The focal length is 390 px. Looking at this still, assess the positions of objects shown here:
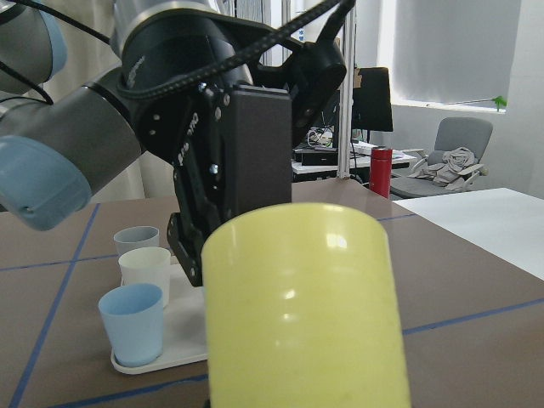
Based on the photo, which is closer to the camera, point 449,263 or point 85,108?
point 85,108

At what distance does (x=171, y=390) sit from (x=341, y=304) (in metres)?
0.418

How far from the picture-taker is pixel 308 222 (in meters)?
0.119

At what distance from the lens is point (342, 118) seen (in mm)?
1255

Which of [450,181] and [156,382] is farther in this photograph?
[450,181]

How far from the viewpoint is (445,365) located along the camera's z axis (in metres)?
0.483

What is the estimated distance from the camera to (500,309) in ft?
1.947

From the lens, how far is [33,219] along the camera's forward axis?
0.991 feet

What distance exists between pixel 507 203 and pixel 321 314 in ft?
4.839

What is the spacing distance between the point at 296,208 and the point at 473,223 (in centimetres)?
122.9

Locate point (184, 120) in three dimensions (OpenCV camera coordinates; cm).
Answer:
(-5.0, -4.7, 22.2)

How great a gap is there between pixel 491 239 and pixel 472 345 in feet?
2.147

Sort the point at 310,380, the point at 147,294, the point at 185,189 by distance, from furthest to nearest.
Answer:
the point at 147,294, the point at 185,189, the point at 310,380

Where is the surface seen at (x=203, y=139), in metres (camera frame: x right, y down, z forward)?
(-0.035, -0.031, 0.197)

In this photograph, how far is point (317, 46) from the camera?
0.822 ft

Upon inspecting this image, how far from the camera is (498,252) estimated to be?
99.8 cm

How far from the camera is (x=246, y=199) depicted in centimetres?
16.7

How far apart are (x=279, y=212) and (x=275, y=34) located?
0.122m

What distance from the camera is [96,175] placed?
0.323m

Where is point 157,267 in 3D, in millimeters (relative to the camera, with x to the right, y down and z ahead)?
(-170, 95, 580)

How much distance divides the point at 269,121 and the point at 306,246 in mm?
70

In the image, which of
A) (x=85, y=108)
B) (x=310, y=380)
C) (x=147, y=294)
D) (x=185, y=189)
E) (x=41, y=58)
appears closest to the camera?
(x=310, y=380)

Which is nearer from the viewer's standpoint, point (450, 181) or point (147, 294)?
point (147, 294)
